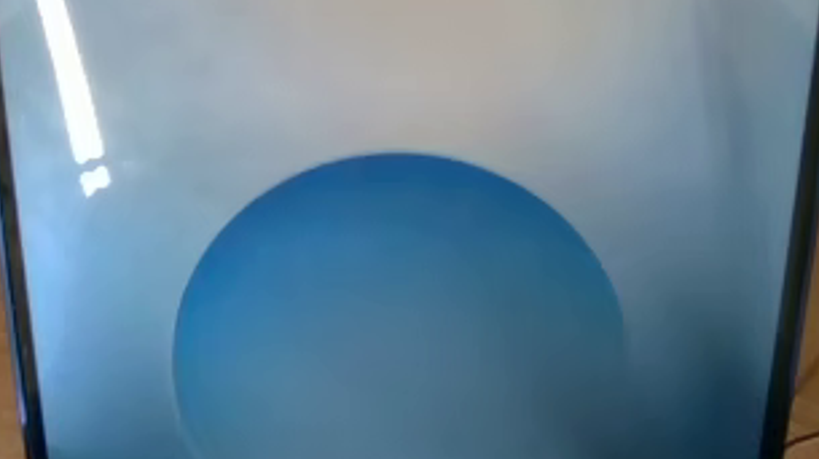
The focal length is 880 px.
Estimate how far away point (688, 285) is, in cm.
8.1
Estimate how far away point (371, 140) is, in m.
0.08
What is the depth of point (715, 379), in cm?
8.3
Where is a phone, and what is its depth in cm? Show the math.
Location: (404, 57)
Edge pixels: (4, 259), (809, 259)
Size in the image = 809 − 4 = 805 px
Real size ≈ 7.5 cm
Distance from the camera = focal length × real size ÷ size in the image = 880 × 7.5 ÷ 805 = 8.2 cm
